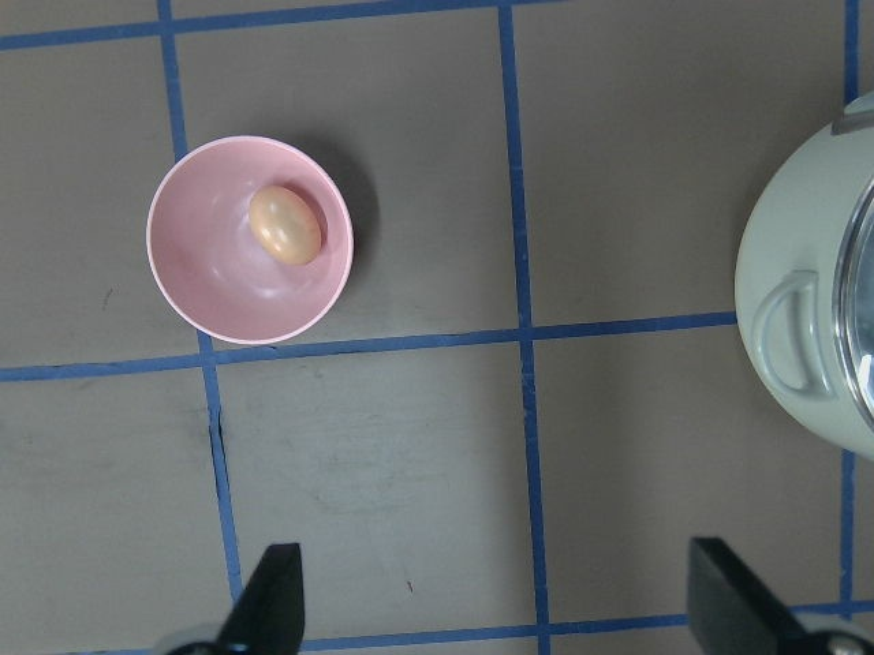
Prompt: Tool tip moves 60cm along its heading. Still short of the small pink bowl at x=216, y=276 afterwards? (yes/no)
Response: no

Prompt: What is the remaining forward travel for the fingers to reach the tan egg?
Response: 28cm

Prompt: Is the small pink bowl located at the right of the gripper, in this picture? (yes/no)
Response: no

Prompt: Left of the end effector or right of it, where's the tan egg?
Response: left

Prompt: I want to point straight at the small pink bowl. In my camera view, up or down?
Response: up

